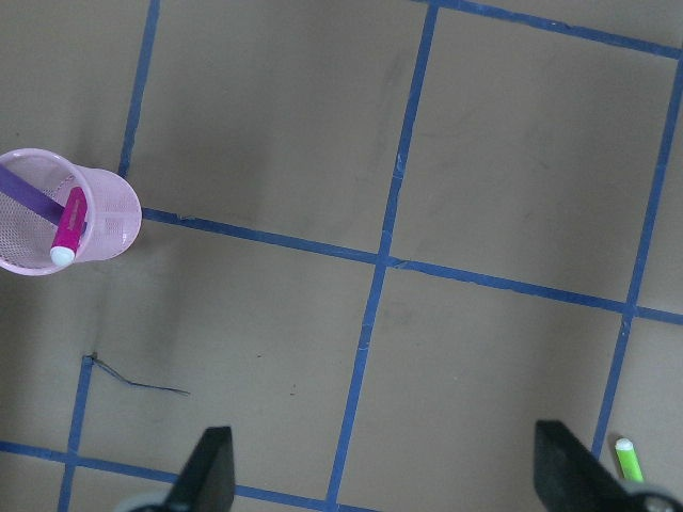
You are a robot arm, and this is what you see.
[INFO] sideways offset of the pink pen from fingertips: left 20.2 centimeters
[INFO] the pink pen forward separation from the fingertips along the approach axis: 18.1 centimeters
